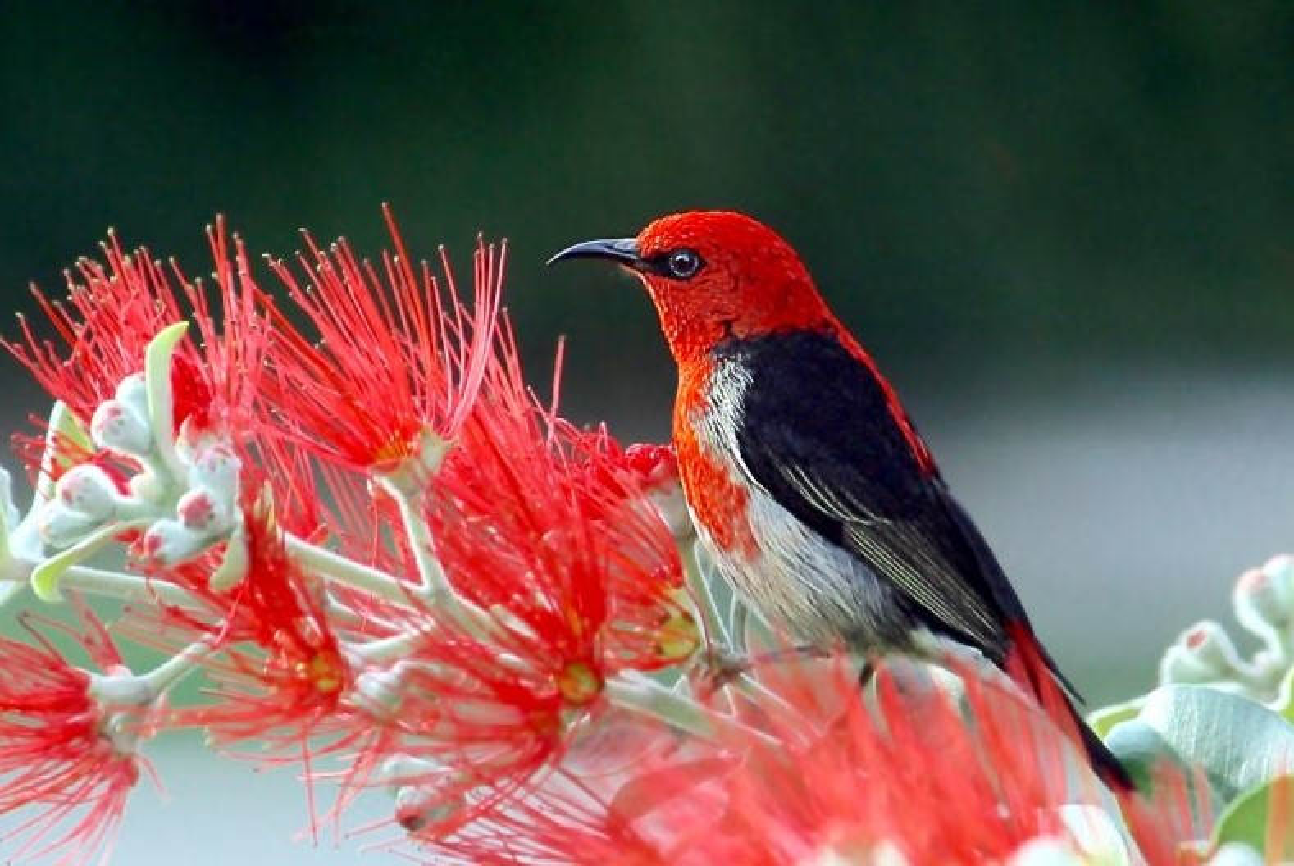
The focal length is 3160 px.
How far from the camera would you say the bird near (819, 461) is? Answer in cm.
Approximately 41.1 cm.
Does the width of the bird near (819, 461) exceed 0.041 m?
No
